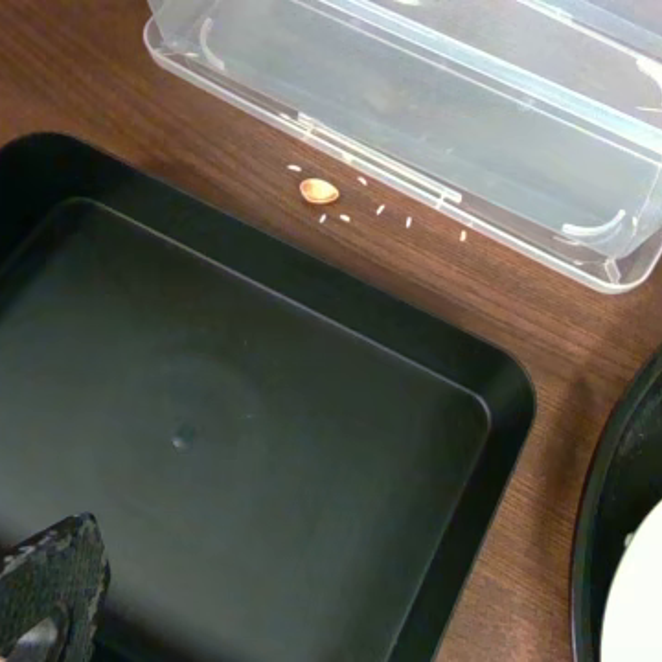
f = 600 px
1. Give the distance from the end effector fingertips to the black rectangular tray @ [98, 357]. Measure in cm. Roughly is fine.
Approximately 23 centimeters.
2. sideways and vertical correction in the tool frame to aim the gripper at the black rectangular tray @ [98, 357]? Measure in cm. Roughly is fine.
14 centimeters left / 6 centimeters down.
